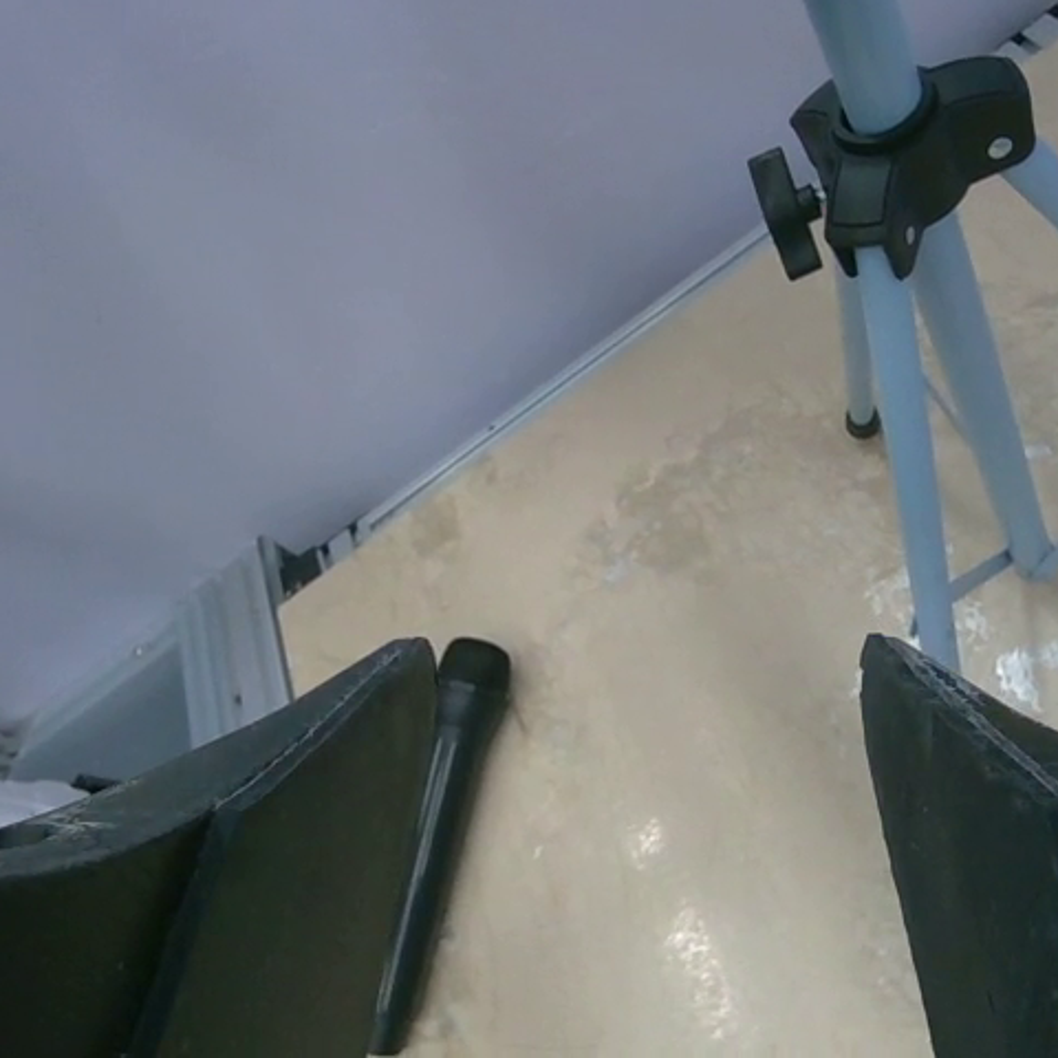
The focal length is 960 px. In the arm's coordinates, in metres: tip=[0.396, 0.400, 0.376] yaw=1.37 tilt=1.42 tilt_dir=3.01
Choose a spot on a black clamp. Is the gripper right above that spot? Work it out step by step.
Black clamp: at (895, 177)
Spot straight below the gripper: (994, 1006)
Error right in the picture ≈ 0.054 m (measured in the arm's xy plane; from this camera angle, the point appears left of the landing spot)
Error up in the picture ≈ 0.143 m
Picture right, in the arm's axes = (cos(yaw), sin(yaw)) = (cos(1.37), sin(1.37)) = (0.199, 0.980)
Picture up, in the arm's axes = (-sin(yaw), cos(yaw)) = (-0.980, 0.199)
Move = error right * picture right + error up * picture up = 0.054 * (0.199, 0.980) + 0.143 * (-0.980, 0.199) = (-0.129, 0.081) m
Target = tip + move = (0.396, 0.400) + (-0.129, 0.081) = (0.267, 0.481) m
Length of the move = sqrt((-0.129)^2 + 0.081^2) = 0.152 m
Lined up (within 0.02 m)? 0.152 >= 0.02, so no
